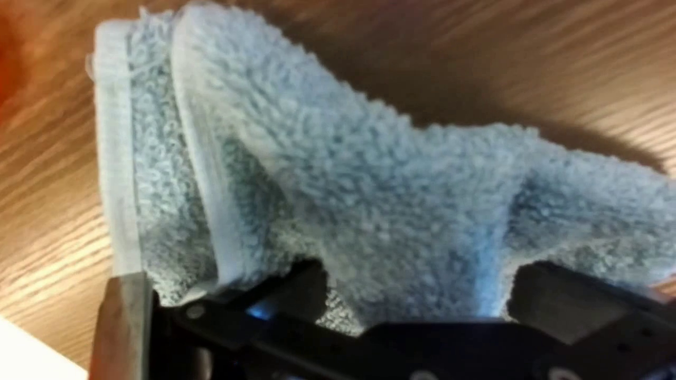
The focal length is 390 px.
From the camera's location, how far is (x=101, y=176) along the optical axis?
0.376 ft

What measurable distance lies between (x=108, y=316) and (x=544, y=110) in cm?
12.6

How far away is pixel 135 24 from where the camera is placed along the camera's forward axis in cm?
9.8

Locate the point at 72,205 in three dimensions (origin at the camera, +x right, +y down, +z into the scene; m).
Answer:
(-0.090, 0.005, 0.131)

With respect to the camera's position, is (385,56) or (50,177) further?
(50,177)

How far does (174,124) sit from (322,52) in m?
0.047

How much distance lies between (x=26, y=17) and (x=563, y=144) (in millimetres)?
149

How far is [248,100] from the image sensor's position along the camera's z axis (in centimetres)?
10.1

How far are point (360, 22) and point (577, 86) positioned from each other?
0.199 ft

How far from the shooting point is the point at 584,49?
9.9 centimetres

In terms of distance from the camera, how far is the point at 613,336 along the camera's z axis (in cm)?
7.9

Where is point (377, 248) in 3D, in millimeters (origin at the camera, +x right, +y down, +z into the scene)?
(12, 17, 117)

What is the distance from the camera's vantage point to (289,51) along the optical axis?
0.100 meters

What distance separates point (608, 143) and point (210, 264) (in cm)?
12.8

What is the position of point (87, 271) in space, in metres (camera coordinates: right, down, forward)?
(-0.096, 0.031, 0.149)

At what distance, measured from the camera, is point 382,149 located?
10.6 centimetres

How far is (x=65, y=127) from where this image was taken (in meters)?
0.115

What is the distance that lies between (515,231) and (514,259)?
1.1 centimetres

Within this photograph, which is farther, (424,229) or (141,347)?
(424,229)

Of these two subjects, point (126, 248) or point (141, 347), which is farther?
point (126, 248)

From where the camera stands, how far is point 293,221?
0.403ft
